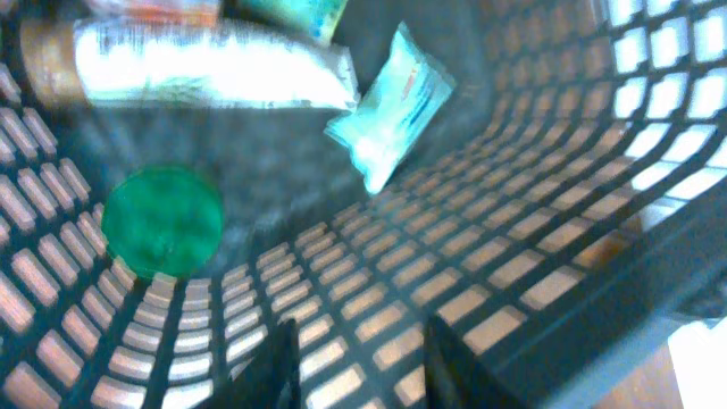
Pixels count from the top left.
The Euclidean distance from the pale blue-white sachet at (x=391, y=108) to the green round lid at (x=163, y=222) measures 7.7 inches.
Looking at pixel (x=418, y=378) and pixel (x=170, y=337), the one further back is pixel (x=170, y=337).
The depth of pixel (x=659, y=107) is 9.5 inches.
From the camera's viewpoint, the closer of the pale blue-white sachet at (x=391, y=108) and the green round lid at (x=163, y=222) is the green round lid.
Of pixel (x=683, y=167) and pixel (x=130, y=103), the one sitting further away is pixel (x=130, y=103).
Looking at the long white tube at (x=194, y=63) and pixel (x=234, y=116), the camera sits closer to the long white tube at (x=194, y=63).
